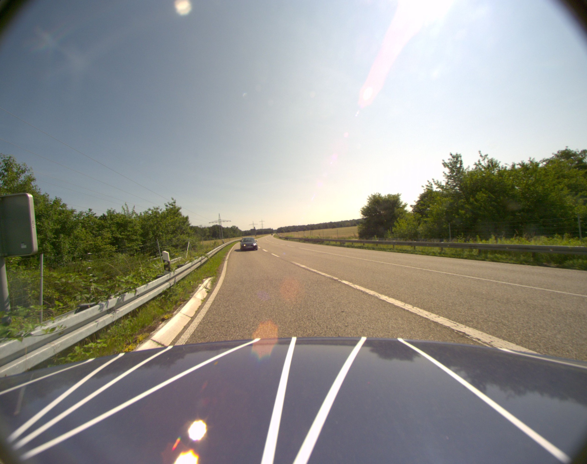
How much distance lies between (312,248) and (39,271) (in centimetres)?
1936

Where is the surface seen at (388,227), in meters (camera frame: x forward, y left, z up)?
(28.86, -13.06, 0.93)

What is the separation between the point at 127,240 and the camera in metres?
12.0

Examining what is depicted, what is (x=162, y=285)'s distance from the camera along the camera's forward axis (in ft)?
14.5

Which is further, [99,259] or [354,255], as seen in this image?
[354,255]

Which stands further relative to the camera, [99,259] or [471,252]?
[471,252]

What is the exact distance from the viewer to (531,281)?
655cm

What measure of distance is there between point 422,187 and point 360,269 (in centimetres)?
1899

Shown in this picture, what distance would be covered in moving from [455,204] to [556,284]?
14.7 metres

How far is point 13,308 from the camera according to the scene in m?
5.27

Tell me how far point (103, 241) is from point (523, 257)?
19.8 m

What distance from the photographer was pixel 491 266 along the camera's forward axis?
9425mm

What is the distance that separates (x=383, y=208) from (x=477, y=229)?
43.7 ft

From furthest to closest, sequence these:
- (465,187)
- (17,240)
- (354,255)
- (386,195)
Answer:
(386,195) → (465,187) → (354,255) → (17,240)

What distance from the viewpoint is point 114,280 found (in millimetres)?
7819

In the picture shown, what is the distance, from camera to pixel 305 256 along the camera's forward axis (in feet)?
52.8

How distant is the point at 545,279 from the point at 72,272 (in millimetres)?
15699

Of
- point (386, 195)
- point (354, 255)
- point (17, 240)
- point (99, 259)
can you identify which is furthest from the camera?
point (386, 195)

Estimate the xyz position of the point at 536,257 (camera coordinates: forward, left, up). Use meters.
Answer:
(8.87, -10.40, -0.97)

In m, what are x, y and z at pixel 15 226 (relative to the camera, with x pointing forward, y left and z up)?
(2.48, 3.36, 0.09)

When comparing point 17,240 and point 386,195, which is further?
point 386,195

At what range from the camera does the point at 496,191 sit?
16301 millimetres

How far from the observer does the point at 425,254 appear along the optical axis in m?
13.3
